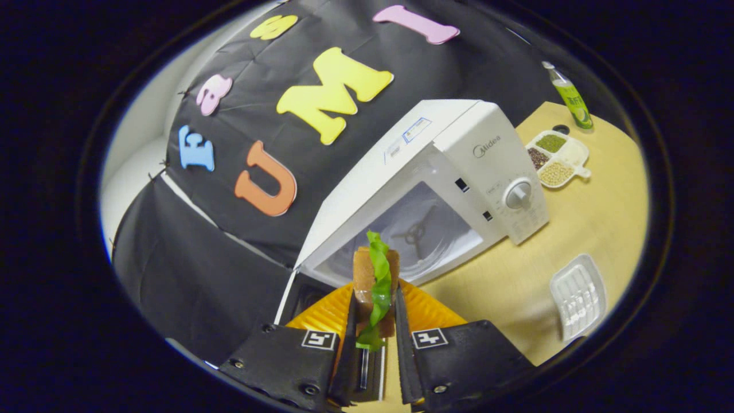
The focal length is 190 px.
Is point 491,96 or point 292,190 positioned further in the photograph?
point 292,190

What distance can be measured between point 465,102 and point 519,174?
112 mm

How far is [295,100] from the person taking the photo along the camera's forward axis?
1.590 ft

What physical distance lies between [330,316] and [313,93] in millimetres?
664

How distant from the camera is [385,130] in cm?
53.7

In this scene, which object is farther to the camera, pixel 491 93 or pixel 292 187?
pixel 292 187

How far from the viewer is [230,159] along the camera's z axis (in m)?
0.611

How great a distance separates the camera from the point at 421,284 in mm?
355

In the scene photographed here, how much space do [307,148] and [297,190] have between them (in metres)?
0.202

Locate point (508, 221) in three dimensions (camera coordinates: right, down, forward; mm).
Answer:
(190, 16, 198)

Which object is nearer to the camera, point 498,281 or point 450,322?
point 450,322

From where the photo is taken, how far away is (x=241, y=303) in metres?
0.616

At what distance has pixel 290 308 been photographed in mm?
235

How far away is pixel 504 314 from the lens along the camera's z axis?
179 mm

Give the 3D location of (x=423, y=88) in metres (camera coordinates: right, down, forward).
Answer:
(0.164, -0.428, 0.427)

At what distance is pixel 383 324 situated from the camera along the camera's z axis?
105 mm

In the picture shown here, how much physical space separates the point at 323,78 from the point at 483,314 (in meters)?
0.796
